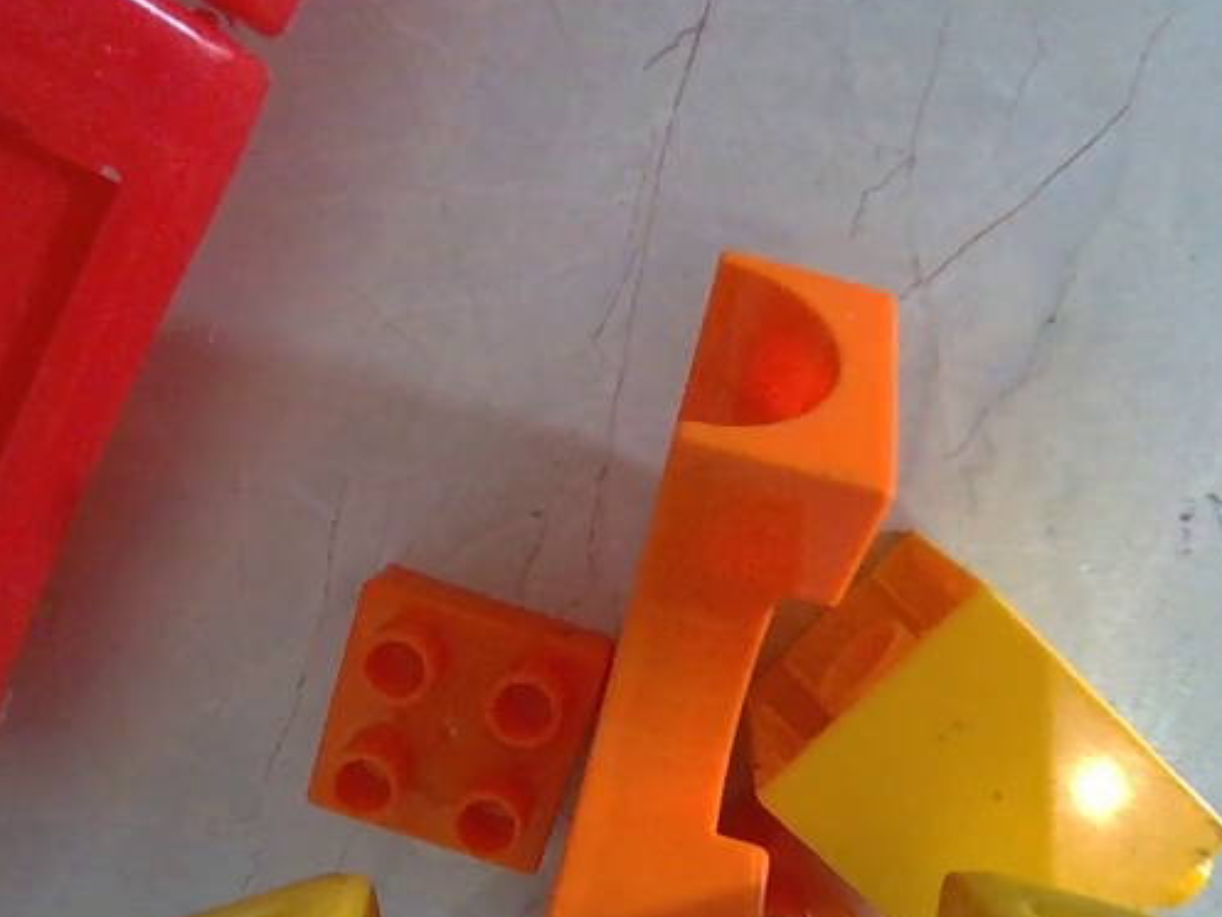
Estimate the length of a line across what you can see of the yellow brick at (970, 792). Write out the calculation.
Actual size ≈ 3.1 cm
Edge pixels: (866, 899), (1081, 678)
Apparent size = √((1081 − 866)² + (899 − 678)²) = 308 px
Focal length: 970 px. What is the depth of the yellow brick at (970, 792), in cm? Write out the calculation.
Distance = focal length × actual size ÷ apparent size = 970 × 3.1 ÷ 308 = 9.8 cm
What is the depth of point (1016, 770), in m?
0.097
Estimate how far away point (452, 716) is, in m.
0.121
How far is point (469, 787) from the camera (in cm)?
12.0
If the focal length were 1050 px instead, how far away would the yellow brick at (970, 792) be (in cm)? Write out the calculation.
Distance = focal length × actual size ÷ apparent size = 1050 × 3.1 ÷ 308 = 10.6 cm
